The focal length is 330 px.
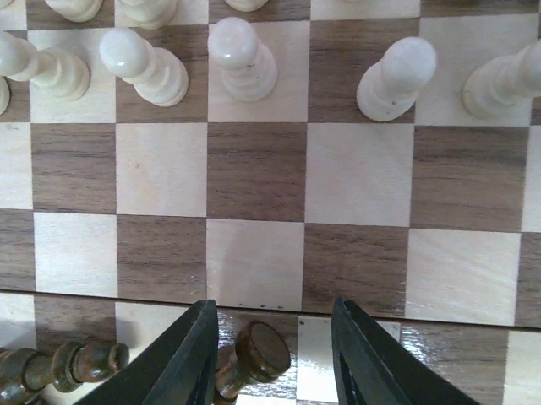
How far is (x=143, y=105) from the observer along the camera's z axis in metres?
0.104

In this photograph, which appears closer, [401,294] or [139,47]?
[139,47]

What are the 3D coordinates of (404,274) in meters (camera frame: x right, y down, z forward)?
(0.040, 0.022, 0.098)

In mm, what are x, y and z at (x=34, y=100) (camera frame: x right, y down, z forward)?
(-78, -34, 108)

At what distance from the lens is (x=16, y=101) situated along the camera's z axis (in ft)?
0.358

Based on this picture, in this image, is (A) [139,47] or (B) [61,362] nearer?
(A) [139,47]

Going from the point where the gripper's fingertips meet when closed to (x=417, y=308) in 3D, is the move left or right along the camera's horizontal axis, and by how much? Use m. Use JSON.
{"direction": "right", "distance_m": 0.043}

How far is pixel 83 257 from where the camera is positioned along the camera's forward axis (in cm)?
11.0

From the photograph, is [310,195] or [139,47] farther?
[310,195]

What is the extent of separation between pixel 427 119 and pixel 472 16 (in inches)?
1.18

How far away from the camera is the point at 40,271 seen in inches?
4.45

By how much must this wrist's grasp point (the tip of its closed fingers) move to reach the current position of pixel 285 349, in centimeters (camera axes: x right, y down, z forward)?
(0.3, 0.9, 0.2)

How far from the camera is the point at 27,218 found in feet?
0.367

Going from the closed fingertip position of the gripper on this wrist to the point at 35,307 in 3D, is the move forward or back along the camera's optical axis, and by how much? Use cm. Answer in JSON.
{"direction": "forward", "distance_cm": 1.9}

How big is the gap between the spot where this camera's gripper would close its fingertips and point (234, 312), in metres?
0.016

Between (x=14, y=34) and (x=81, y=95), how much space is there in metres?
0.031

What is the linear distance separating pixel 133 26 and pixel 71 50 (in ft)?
0.073

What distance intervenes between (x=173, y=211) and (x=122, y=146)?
27mm

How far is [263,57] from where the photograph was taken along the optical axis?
0.282 feet

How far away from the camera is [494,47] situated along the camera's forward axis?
0.294 feet

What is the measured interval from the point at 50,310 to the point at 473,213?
0.141 metres

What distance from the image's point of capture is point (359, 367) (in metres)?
0.072

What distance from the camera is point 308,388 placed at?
0.343ft

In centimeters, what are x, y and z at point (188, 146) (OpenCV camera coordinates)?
(-2.5, -1.8, 10.3)

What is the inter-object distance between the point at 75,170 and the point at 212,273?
0.057 metres
